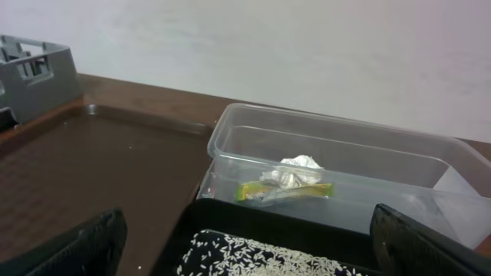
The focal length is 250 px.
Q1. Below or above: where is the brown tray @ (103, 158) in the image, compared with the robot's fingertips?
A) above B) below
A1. A

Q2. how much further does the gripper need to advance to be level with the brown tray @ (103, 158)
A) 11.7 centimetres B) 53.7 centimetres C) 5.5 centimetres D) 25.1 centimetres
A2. D

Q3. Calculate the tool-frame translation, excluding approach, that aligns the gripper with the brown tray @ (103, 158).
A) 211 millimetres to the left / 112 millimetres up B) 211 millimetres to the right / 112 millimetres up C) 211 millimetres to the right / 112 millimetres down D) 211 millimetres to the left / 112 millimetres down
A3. D

